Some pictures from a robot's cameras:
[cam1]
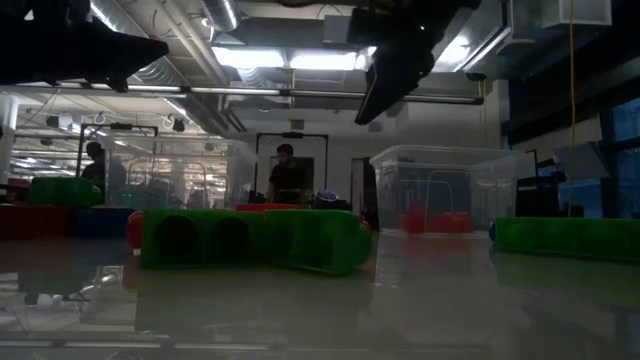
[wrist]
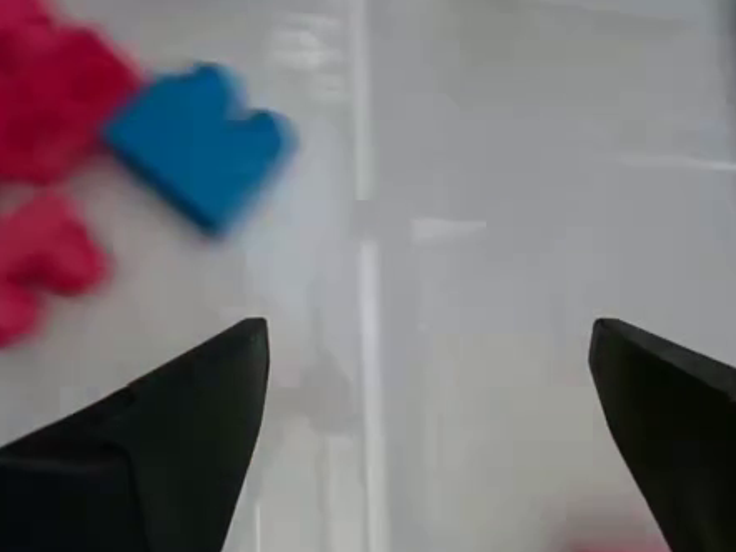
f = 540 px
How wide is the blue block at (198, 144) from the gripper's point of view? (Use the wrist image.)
6.4 cm

